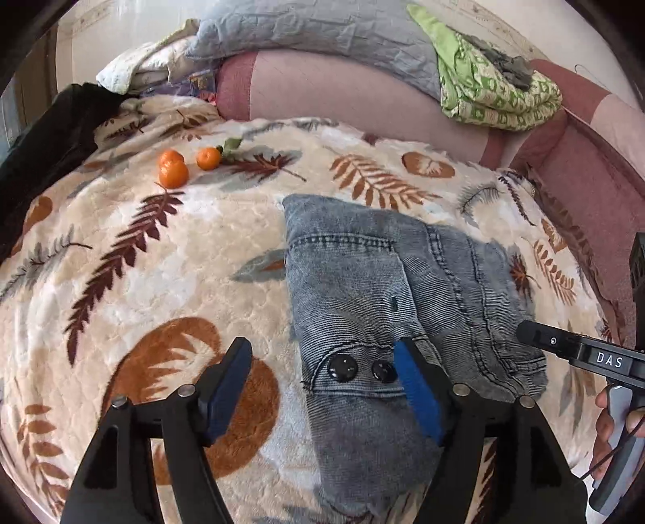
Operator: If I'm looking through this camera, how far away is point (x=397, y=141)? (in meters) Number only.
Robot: 0.488
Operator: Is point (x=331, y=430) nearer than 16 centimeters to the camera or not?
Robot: yes
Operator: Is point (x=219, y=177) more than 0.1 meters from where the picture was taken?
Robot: yes
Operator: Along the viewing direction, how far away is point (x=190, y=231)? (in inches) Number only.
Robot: 8.5
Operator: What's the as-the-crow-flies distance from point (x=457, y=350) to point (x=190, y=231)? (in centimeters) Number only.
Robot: 24.6
